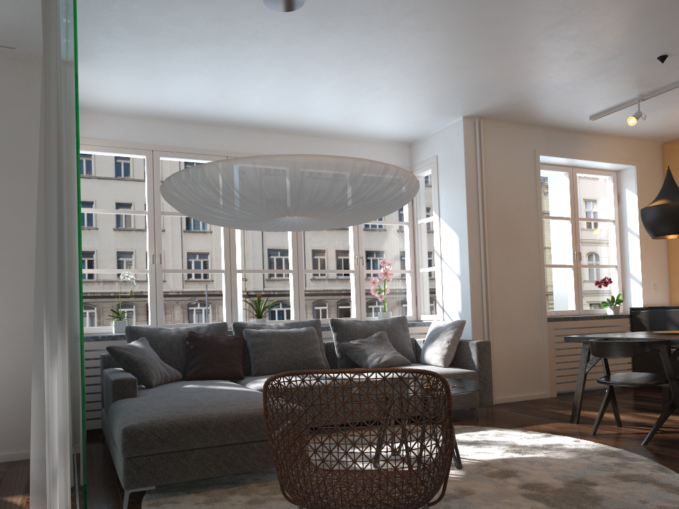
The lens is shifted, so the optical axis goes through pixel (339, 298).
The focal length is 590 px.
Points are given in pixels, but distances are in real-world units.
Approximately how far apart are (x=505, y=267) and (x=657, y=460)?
273 centimetres

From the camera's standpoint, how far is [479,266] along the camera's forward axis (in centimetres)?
568

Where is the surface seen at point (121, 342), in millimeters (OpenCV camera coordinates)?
(-1810, 364, 4873)

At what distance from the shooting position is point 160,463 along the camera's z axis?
2876 mm

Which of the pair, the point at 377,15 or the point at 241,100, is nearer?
the point at 377,15

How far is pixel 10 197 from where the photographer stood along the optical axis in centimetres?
402

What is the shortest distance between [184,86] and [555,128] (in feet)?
12.4

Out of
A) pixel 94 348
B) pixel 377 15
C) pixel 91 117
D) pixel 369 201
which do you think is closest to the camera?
pixel 369 201

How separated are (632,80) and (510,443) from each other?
10.7ft

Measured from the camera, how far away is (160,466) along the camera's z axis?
288 cm

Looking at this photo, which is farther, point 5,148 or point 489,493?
point 5,148

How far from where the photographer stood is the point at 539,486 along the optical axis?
2951 millimetres

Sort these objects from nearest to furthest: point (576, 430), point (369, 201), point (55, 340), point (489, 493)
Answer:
1. point (55, 340)
2. point (489, 493)
3. point (369, 201)
4. point (576, 430)

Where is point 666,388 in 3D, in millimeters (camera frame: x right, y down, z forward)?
(2788, 770, 5006)

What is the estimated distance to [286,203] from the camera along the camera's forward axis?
2.93m

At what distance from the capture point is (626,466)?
3266 mm

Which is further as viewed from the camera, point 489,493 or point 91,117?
point 91,117

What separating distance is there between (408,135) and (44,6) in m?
4.11

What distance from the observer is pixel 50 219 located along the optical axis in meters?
2.52

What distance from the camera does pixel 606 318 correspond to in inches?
250

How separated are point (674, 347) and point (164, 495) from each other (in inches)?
210

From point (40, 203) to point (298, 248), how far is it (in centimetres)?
349

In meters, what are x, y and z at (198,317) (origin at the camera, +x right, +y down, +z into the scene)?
(-13.92, 1.90, 57.95)
